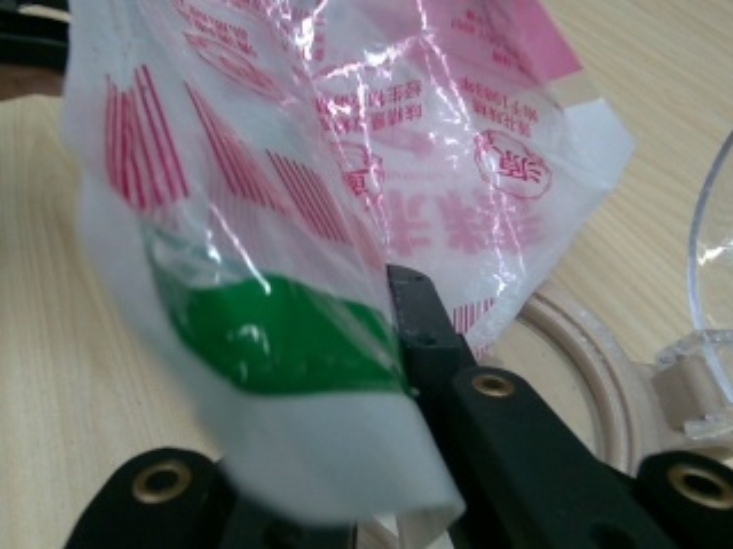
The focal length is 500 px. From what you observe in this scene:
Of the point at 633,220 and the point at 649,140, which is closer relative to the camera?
the point at 633,220

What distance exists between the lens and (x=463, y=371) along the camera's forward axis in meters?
0.08

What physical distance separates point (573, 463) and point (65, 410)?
202mm

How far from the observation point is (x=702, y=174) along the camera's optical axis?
0.28 m

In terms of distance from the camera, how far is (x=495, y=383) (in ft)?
0.24

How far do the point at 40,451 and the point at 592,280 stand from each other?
0.810 feet

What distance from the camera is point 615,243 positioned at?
0.823 ft

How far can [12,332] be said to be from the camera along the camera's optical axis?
21.1 cm

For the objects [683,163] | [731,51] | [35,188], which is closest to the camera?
[35,188]

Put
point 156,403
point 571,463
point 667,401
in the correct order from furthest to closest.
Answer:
point 156,403
point 667,401
point 571,463

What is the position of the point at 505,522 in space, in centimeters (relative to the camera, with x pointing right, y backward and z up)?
(1.5, -5.4, -2.6)

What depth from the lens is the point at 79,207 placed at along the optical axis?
251 millimetres

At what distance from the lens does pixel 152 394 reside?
0.653ft

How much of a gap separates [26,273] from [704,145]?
14.46 inches

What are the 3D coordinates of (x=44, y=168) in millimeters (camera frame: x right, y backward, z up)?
(-180, -265, 59)

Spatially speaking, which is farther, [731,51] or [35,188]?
[731,51]

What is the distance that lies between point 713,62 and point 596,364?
32.3 centimetres

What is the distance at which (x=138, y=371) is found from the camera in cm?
20.4

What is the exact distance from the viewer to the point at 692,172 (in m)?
0.28

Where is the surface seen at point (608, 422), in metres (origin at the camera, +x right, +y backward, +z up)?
(0.052, -0.111, -0.032)

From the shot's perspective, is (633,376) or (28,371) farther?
(28,371)

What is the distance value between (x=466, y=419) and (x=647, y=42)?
1.236 ft

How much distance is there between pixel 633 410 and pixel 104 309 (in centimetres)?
20.8
